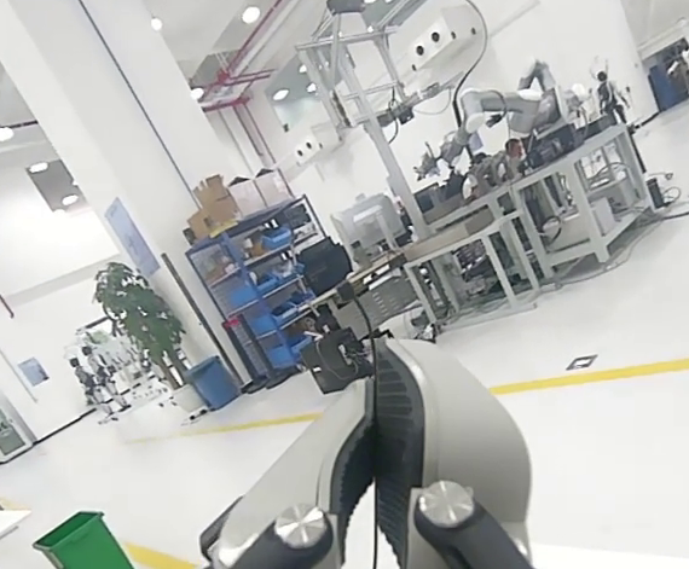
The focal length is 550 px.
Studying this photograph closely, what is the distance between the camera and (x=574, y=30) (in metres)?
5.917

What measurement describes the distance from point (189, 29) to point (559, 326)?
5.814 metres

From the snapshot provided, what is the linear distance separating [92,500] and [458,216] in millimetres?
3637

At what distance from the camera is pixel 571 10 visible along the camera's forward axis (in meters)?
5.901

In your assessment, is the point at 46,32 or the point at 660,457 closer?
the point at 660,457

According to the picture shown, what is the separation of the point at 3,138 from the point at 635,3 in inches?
282.41

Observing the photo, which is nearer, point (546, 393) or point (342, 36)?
point (546, 393)

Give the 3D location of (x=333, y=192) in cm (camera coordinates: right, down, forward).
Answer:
(-10.0, -97.0, 652.6)

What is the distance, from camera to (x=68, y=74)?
509.8 cm

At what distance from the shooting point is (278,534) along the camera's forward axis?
0.077 m

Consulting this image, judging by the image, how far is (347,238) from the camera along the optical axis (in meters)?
4.482

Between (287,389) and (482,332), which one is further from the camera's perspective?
(287,389)

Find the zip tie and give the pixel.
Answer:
(378, 553)

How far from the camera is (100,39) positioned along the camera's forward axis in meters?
5.352

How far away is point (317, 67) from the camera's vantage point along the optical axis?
473.6cm

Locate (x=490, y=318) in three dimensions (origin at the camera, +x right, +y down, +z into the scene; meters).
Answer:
(1.063, 0.283, 3.853)

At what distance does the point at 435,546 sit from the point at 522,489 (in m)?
0.023

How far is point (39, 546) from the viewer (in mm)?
2273
